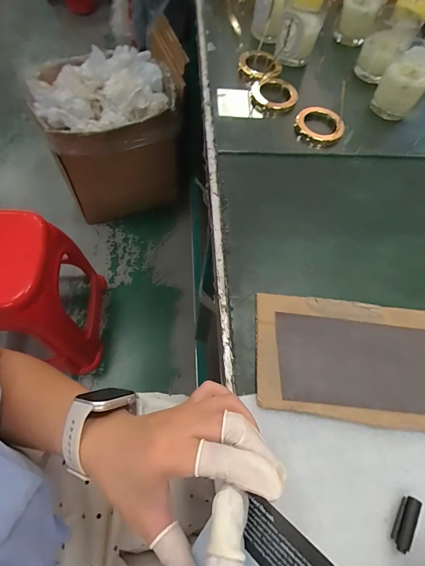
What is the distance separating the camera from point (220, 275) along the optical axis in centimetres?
39.9

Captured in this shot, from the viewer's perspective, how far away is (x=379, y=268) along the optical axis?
0.434 metres

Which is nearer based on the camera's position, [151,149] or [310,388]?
[310,388]

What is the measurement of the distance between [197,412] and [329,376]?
174 millimetres

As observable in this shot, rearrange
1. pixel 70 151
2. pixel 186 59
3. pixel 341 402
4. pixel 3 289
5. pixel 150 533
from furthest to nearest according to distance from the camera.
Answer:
pixel 186 59, pixel 70 151, pixel 3 289, pixel 341 402, pixel 150 533

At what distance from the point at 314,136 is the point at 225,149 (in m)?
0.156

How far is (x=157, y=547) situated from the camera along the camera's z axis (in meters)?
0.196

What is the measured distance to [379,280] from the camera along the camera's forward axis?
42.7 cm

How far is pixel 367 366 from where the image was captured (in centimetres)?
34.9

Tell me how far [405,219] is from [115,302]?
0.953 meters

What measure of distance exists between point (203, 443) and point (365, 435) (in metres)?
0.205

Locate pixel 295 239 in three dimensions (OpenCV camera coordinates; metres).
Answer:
(0.113, -0.058, 0.433)

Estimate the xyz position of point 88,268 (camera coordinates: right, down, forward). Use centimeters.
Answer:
(-41.2, -4.7, 105.7)

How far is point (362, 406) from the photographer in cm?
33.1

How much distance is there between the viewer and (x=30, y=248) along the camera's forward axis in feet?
2.498

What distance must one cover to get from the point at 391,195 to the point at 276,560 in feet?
1.538

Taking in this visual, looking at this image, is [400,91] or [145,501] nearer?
[145,501]

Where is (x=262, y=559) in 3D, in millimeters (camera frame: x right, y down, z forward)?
(28, 157, 182)

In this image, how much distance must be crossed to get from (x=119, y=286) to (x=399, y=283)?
3.169 feet

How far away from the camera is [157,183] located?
1151 mm

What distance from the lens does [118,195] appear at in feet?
3.836

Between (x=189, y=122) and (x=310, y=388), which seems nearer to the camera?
(x=310, y=388)

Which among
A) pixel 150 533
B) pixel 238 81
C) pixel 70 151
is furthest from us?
pixel 70 151
